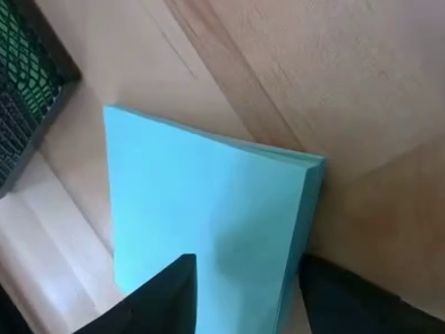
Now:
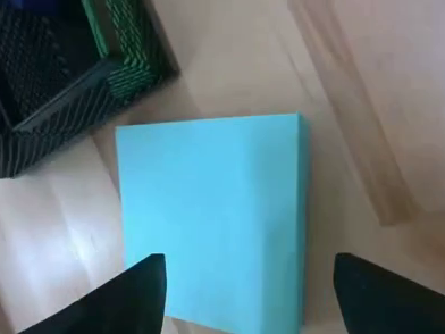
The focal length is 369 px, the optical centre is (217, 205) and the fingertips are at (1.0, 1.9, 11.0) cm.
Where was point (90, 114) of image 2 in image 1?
[13, 137]
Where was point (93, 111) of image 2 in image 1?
[14, 134]
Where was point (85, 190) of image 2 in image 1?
[53, 203]
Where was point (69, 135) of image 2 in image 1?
[13, 158]
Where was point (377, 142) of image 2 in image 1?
[267, 109]
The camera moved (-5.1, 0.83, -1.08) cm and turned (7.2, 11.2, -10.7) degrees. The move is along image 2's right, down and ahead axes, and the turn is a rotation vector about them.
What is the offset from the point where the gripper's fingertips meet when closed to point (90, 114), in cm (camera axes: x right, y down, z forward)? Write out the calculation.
Same point in image 1: (13, 137)
Lens distortion: small
With the camera's turn undone = (13, 137) rotated by (-7.2, -11.2, 10.7) degrees = (-72, 130)
Disparity in x = -72 - 90 = -162 px
Pixels from centre = -72 - 217 = -289 px
Depth = (focal length * move right - pixels from centre * move ahead) / disparity = (369 * (-5.1) - (-289) * (-1.08)) / (-162) = (-1881.9 - 312.12) / (-162) = -2194.02 / (-162) = 13.5 cm
Right of the camera = (x - centre x) * depth / focal length = (90 - 217) * 13.5 / 369 = -4.6 cm
Down from the camera = (y - centre y) * depth / focal length = (114 - 205) * 13.5 / 369 = -3.3 cm
Offset = (right, down, depth) - fingertips = (-4.6, -3.3, 13.5) - (1.0, 1.9, 11.0) = (-5.6, -5.2, 2.5) cm
If I closed now, would that point be between the fingertips? no
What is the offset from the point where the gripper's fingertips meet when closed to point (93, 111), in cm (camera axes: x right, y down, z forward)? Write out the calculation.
Same point in image 1: (14, 134)
Lens distortion: small
With the camera's turn undone = (14, 134) rotated by (-7.2, -11.2, 10.7) degrees = (-70, 127)
Disparity in x = -70 - 93 = -163 px
Pixels from centre = -70 - 217 = -287 px
Depth = (focal length * move right - pixels from centre * move ahead) / disparity = (369 * (-5.1) - (-287) * (-1.08)) / (-163) = (-1881.9 - 309.96) / (-163) = -2191.86 / (-163) = 13.4 cm
Right of the camera = (x - centre x) * depth / focal length = (93 - 217) * 13.4 / 369 = -4.5 cm
Down from the camera = (y - centre y) * depth / focal length = (111 - 205) * 13.4 / 369 = -3.4 cm
Offset = (right, down, depth) - fingertips = (-4.5, -3.4, 13.4) - (1.0, 1.9, 11.0) = (-5.5, -5.3, 2.4) cm
If I closed now, would that point be between the fingertips? no
